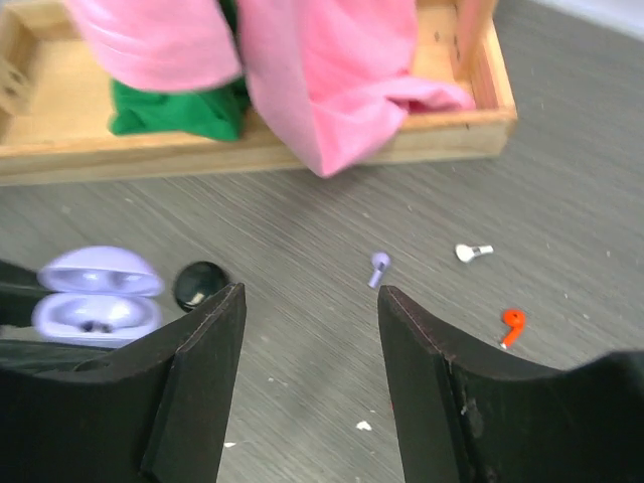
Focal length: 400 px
Query: How far forward, along the gripper's axis, is the lilac charging case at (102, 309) from the tips of the jaws, in centimeters?
Result: 0.7
Query: gripper to the domed lid: go left or go right?
Result: left
Query: Left/right offset of the lilac charging case with respect to the end effector, in centimeters? Use signs: + is right.
Result: -9.2
Query: How far ahead of the fingertips is the domed lid, measured along the gripper's pointing direction, in centimeters?
Result: 1.9
